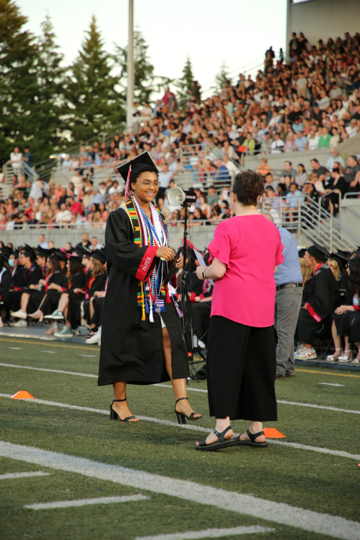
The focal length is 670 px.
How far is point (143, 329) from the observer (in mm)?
5371

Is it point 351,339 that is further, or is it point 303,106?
point 303,106

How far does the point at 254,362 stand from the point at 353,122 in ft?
48.4

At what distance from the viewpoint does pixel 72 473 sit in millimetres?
3764

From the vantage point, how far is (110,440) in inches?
184

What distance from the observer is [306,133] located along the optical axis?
19.0 m

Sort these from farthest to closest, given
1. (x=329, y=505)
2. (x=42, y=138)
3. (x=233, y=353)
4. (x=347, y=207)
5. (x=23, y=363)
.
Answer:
1. (x=42, y=138)
2. (x=347, y=207)
3. (x=23, y=363)
4. (x=233, y=353)
5. (x=329, y=505)

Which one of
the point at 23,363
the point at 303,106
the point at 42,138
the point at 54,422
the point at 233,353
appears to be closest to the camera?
the point at 233,353

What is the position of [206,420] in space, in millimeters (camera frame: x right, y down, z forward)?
(222, 1252, 5527)

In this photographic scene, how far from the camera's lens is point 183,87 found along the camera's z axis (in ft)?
192

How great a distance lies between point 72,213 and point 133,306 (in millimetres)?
17708

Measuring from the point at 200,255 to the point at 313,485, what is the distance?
193 centimetres

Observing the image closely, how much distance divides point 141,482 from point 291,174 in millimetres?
14237

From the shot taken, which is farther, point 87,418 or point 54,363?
point 54,363

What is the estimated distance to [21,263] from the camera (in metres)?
16.2

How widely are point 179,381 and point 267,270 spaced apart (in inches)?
53.3

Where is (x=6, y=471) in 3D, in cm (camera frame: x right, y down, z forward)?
(-98, 114, 377)

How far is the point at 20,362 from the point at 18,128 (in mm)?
40295

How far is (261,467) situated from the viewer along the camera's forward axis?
4020 mm

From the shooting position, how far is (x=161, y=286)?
18.1 ft

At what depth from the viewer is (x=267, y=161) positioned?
63.6ft

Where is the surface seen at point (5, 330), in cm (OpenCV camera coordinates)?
(-368, 129, 1407)

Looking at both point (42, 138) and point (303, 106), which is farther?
point (42, 138)
